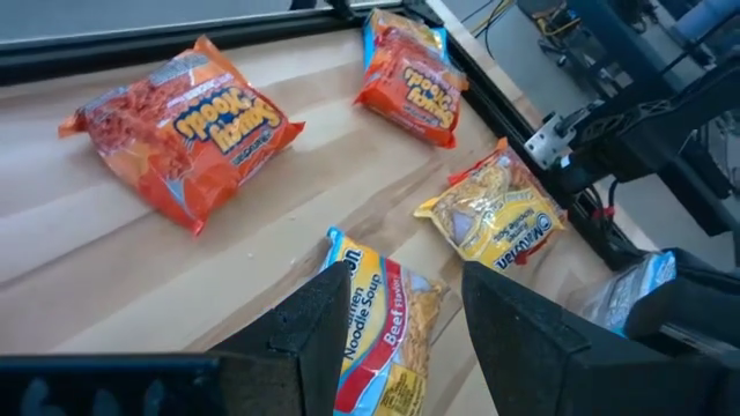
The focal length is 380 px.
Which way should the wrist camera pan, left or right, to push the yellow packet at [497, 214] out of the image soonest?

left

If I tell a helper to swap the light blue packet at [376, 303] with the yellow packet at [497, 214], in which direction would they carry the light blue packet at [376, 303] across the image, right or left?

right

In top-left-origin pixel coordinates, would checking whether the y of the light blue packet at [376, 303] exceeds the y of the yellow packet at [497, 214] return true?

yes

